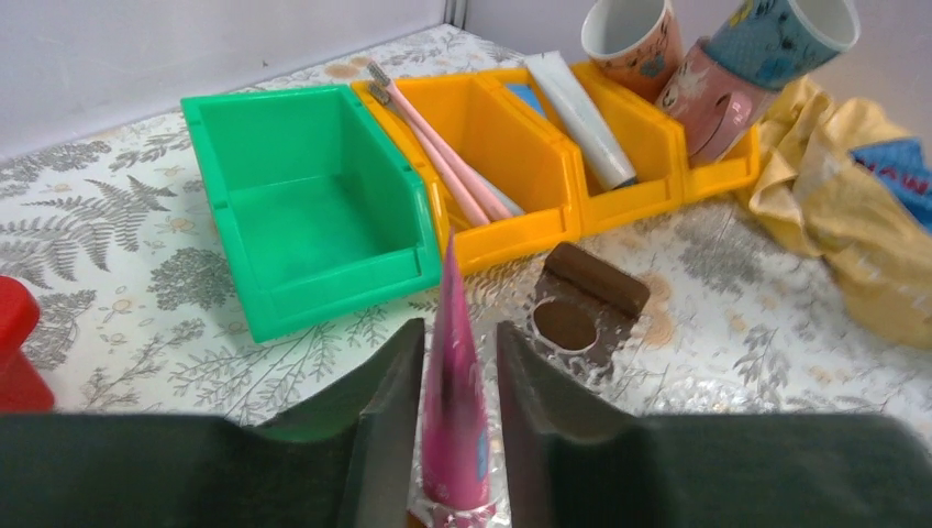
| tool tip to the yellow bin seen at (512, 147) along axis | 0.247 m |
| the yellow bin seen at (512, 147) side relative to gripper (left/right) | Right |
